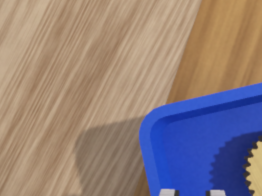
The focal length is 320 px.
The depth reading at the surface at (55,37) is 22.1 centimeters.
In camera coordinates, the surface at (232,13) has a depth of 19.5 centimeters.
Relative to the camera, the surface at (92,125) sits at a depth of 20.7 centimeters.
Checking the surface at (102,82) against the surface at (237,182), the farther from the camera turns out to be the surface at (102,82).
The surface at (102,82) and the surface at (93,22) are 3.8 centimeters apart.
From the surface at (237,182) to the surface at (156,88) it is 7.5 centimeters.
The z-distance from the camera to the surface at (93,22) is 21.6 centimeters.
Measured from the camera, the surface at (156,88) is 20.1 centimeters away.
